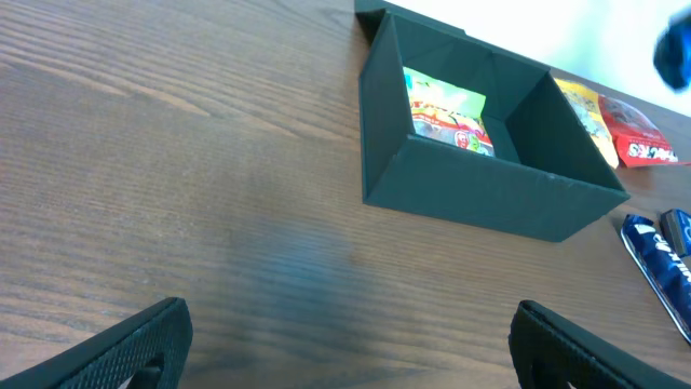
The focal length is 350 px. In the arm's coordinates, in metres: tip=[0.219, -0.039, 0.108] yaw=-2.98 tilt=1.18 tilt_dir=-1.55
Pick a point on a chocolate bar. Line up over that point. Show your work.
Chocolate bar: pixel (663, 268)
Spot straight below the gripper: below the image
Offset right in the image ≈ 0.361 m
Offset up in the image ≈ 0.131 m
Image right, in the arm's axes = (cos(yaw), sin(yaw)) = (cos(-2.98), sin(-2.98)) = (-0.987, -0.161)
Image up, in the arm's axes = (-sin(yaw), cos(yaw)) = (0.161, -0.987)
Move = offset right * image right + offset up * image up = 0.361 * (-0.987, -0.161) + 0.131 * (0.161, -0.987) = (-0.335, -0.187) m
Target = tip + move = (0.219, -0.039) + (-0.335, -0.187) = (-0.116, -0.226) m
Length of the move = sqrt((-0.335)^2 + (-0.187)^2) = 0.384 m
Lined up to begin with (within 0.02 m)? 0.384 >= 0.02, so no
